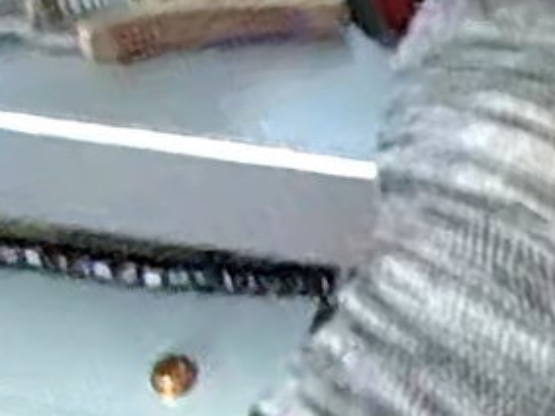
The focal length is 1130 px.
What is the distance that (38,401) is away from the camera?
1.802ft

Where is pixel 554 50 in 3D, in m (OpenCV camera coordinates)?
(0.048, -0.027, 0.191)

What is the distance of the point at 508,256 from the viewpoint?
0.191m

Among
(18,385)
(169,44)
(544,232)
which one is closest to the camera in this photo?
(544,232)

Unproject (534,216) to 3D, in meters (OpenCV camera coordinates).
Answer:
(0.043, 0.002, 0.188)

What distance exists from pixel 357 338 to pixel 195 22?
24.5 centimetres

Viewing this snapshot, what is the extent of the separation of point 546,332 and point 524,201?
22 mm

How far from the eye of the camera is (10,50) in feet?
1.455

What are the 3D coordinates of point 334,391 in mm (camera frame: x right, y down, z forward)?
(10, 33, 202)

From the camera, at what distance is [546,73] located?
19.0 cm

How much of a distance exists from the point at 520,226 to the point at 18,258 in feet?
1.408

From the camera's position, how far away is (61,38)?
16.82 inches

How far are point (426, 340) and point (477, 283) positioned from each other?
13 millimetres

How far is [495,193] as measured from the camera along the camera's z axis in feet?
0.636

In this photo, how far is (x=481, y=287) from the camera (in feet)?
0.635

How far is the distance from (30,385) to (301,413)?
375 mm

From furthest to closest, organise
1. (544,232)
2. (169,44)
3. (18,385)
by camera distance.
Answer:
(18,385), (169,44), (544,232)

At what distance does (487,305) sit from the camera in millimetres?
192

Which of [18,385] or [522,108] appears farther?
[18,385]

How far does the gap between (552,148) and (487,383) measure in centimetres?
4.1

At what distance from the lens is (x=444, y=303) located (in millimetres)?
196

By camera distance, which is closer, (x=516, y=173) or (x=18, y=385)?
(x=516, y=173)

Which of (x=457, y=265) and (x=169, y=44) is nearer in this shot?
(x=457, y=265)
